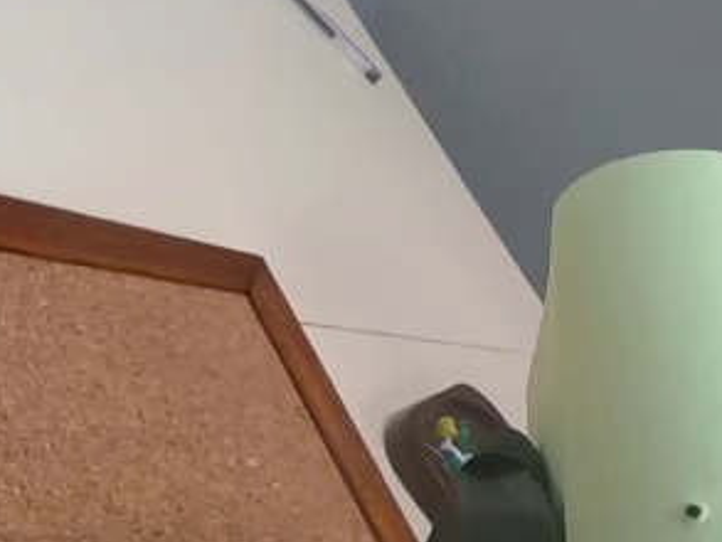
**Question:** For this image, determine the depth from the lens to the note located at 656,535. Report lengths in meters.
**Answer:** Estimated at 0.062 meters.

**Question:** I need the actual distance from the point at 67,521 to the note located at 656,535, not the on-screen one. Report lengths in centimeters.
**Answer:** Just about 16.6 centimeters.

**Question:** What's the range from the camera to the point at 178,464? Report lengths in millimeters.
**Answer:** Estimated at 242 millimeters.

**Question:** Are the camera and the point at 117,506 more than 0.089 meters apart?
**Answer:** yes

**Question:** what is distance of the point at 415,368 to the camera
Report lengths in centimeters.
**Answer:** It's roughly 41.3 centimeters from the lens.

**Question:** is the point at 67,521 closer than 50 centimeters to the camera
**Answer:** yes

